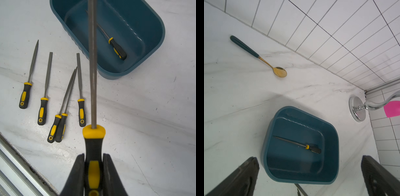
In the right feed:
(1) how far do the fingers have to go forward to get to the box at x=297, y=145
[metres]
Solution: 0.190
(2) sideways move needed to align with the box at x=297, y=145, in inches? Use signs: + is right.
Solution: -1.1
